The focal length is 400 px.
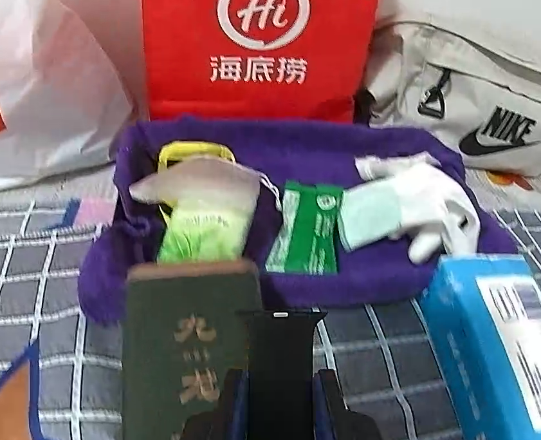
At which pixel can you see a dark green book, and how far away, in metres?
(168, 349), 0.183 metres

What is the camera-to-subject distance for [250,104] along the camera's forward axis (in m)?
0.406

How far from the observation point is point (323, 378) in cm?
11.0

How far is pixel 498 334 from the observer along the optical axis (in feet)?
0.705

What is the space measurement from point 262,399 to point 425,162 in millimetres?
292

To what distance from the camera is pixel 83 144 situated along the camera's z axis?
34.6 cm

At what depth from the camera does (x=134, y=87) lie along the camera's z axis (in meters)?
0.408

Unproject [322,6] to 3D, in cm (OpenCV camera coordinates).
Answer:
(4.8, -20.9, 34.2)

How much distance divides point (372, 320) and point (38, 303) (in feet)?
0.836

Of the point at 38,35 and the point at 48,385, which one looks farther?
the point at 38,35

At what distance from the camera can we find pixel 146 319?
0.196 m

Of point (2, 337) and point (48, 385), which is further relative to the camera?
point (2, 337)

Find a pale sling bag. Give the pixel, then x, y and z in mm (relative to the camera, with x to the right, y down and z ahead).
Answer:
(484, 91), at (250, -162, 407)

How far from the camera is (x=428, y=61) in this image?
16.05 inches

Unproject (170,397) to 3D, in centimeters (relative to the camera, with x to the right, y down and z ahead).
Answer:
(-4.7, 8.0, 16.5)

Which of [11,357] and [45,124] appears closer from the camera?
[11,357]

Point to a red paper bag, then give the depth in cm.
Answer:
(266, 8), 33.7 cm

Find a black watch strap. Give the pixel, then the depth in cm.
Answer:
(279, 387), 11.6 cm

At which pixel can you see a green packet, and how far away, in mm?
(304, 236), 322 mm

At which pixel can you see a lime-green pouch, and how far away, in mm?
[201, 227], 277 mm

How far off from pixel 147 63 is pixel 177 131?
3.09 inches

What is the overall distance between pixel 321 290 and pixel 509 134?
0.360 m

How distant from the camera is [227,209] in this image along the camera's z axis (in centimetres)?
28.5
